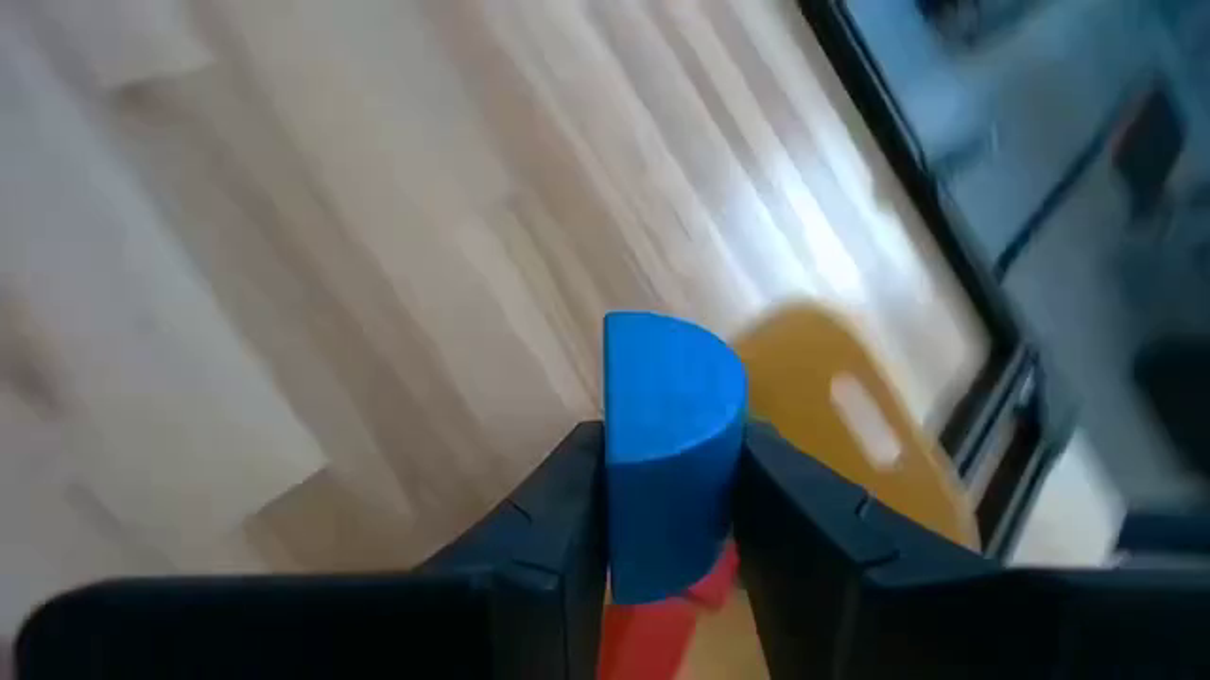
**The length of the blue block at column 674, row 369 is what in cm? Leave out the unit.**
4.6

